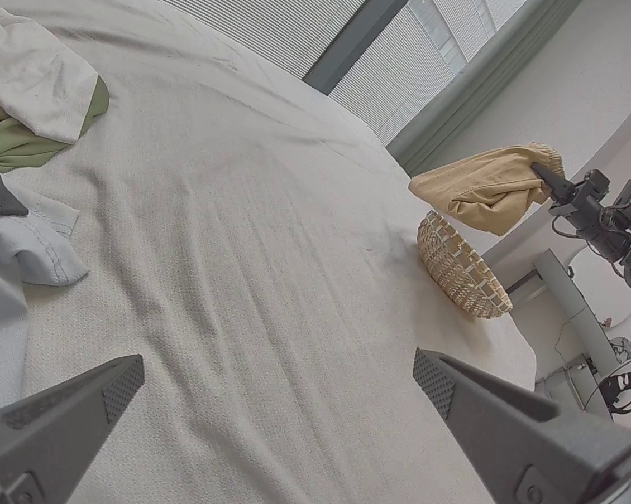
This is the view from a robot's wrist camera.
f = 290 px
How much larger is the depth of point <453, 52> than that of point <241, 338>?
~118.8 centimetres
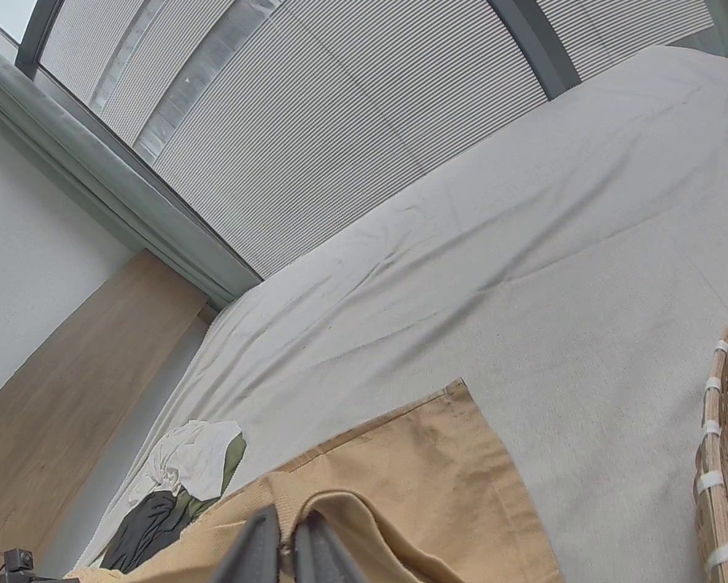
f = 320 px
How much larger is the depth of point <186, 334> than that of point <120, 348>?
~34.5 centimetres
